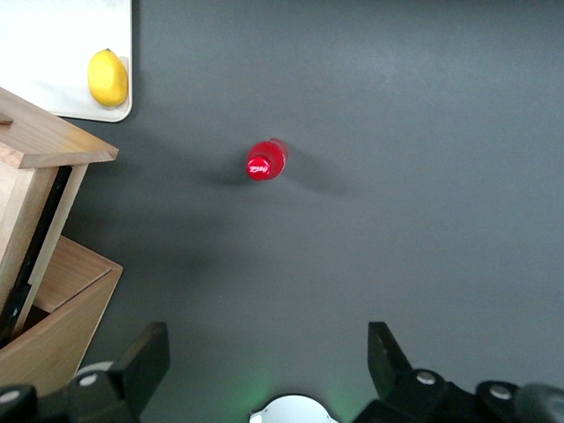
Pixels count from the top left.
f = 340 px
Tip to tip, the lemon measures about 3.3 inches.
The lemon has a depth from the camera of 19.8 inches.
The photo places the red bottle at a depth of 15.3 inches.
